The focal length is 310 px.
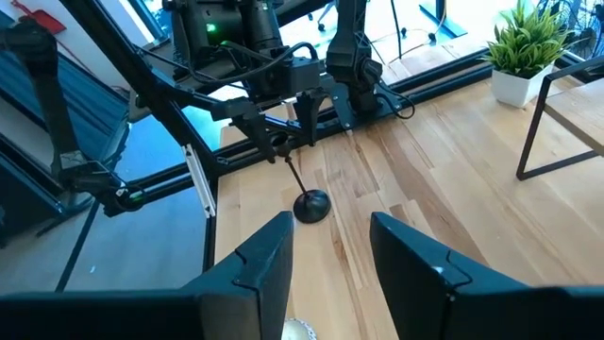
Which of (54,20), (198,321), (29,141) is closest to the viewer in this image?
(198,321)

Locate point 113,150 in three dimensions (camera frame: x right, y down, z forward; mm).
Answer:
(-1805, -183, 2811)

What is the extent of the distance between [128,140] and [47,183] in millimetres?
757

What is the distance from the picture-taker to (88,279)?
5.910ft

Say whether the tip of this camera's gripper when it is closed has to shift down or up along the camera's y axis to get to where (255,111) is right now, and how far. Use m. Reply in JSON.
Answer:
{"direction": "up", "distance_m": 0.092}

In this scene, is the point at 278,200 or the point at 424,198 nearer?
the point at 424,198

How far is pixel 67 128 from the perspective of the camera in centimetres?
61.8

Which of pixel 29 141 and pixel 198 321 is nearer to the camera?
pixel 198 321

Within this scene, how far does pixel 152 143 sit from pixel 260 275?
118.49 inches

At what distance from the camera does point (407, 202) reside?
50.0 cm

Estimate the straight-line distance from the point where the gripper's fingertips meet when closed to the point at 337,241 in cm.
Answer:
39.7

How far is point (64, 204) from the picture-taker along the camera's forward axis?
238.1cm

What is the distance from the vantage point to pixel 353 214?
517 mm

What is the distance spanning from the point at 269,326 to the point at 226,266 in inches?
0.67

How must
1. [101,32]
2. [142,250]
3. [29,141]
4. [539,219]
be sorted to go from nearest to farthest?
[539,219] → [101,32] → [142,250] → [29,141]

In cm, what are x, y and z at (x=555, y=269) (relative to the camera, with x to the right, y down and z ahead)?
(30.5, 12.2, 37.2)

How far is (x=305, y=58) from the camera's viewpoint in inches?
15.35

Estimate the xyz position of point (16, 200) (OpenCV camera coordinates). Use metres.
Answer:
(-2.097, 0.218, 2.169)

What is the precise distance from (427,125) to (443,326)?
59.0 centimetres

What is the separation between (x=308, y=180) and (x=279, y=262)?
52.5cm

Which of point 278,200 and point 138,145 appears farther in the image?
point 138,145

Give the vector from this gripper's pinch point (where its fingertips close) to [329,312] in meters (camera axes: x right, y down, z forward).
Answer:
(0.020, 0.179, 0.313)

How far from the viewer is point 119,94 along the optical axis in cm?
322.2

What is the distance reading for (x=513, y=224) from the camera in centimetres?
42.3

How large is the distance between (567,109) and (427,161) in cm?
22.2

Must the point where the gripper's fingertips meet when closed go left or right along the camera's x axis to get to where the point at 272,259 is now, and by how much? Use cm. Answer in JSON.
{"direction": "left", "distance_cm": 1.9}

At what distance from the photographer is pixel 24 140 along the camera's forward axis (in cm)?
232.2
